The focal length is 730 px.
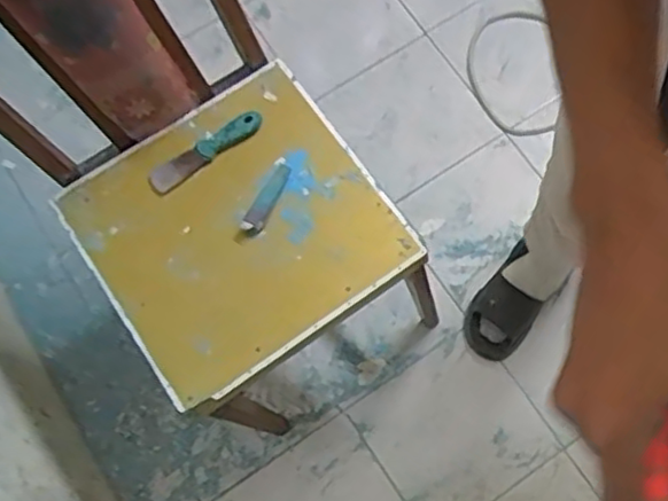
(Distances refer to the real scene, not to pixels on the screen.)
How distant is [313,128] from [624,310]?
872 mm

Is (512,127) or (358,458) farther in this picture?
(512,127)

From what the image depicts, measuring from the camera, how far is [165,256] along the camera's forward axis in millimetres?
1081

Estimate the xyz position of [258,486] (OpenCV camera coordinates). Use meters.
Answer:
(-0.131, 0.430, 1.344)

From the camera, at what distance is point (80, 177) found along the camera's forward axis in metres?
1.123

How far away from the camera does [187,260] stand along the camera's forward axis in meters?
1.073

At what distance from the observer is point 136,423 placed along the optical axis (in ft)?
4.624

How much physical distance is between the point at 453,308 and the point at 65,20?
79.7cm

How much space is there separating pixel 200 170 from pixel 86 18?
0.813 ft

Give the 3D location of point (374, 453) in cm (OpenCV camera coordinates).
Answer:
(7.7, 37.4, 132.5)

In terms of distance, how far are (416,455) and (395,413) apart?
3.46 inches

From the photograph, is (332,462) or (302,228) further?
(332,462)

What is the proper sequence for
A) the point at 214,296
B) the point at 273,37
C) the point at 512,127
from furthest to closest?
the point at 273,37
the point at 512,127
the point at 214,296

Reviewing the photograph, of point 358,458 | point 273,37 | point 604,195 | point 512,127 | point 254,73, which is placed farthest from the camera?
point 273,37

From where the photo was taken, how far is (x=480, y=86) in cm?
155.7

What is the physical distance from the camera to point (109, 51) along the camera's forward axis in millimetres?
989

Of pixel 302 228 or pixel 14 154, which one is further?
pixel 14 154

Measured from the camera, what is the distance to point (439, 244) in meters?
1.447

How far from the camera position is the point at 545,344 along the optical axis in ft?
4.418

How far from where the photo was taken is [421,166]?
1508mm

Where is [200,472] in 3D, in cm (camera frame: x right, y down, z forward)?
(-23.5, 40.6, 136.6)

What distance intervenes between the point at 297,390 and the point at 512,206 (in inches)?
21.80

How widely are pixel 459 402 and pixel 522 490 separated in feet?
0.651
